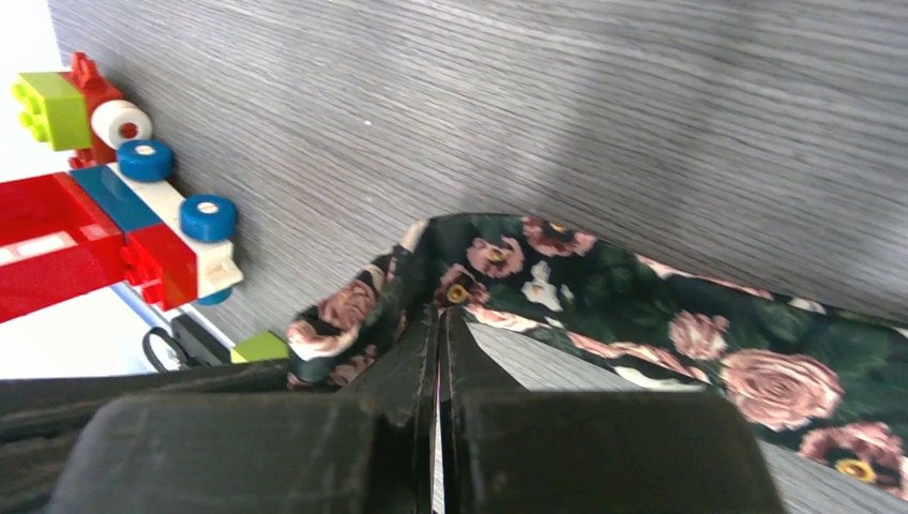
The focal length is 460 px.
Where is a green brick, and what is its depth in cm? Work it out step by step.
Pixel: (55, 117)
Opposite edges: (43, 73), (59, 150)
Size in the image = √((59 − 43)² + (150 − 73)²) = 79 px
True size ≈ 4.2 cm
Depth = focal length × true size ÷ size in the image = 460 × 4.2 ÷ 79 = 24.5 cm
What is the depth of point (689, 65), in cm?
10.8
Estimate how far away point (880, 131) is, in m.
0.092
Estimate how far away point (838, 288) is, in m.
0.105
